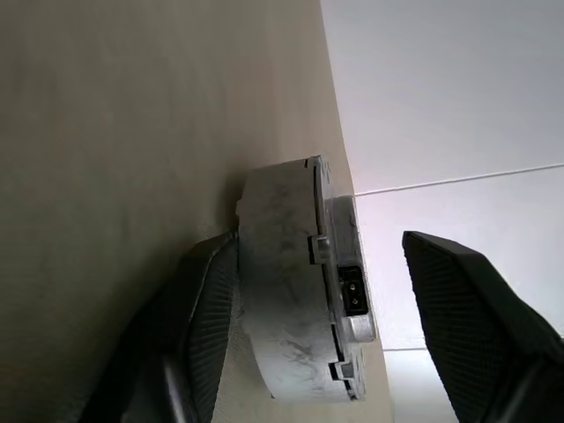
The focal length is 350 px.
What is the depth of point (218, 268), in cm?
7.9
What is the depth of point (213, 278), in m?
0.07
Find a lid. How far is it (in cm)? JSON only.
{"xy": [272, 290], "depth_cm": 10.2}
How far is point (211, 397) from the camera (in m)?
0.07
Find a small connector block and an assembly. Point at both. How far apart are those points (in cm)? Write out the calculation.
Small connector block: pixel (352, 295), depth ≈ 10.6 cm
Assembly: pixel (296, 300), depth ≈ 10.0 cm
Difference across the image ≈ 1.7 cm
Depth difference = 10.6 - 10.0 = 0.6 cm
Distance = √(difference across the image² + depth difference²) = √(1.7² + 0.6²) = 1.8 cm
